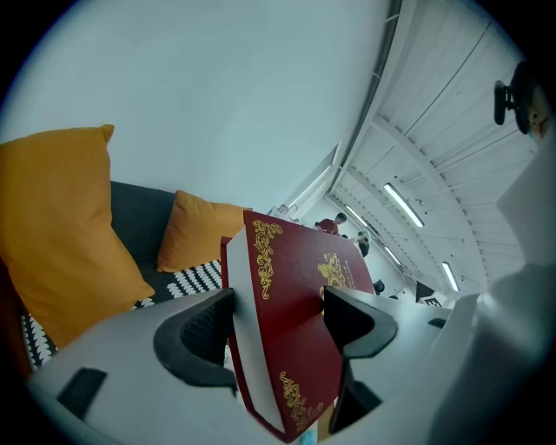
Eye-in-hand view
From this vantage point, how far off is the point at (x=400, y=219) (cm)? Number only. 268.6
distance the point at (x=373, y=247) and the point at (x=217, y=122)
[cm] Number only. 577.6
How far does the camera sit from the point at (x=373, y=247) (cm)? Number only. 441.6
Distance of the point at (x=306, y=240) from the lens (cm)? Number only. 12.4
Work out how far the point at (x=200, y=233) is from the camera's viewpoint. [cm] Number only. 51.4
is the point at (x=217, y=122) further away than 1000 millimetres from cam no
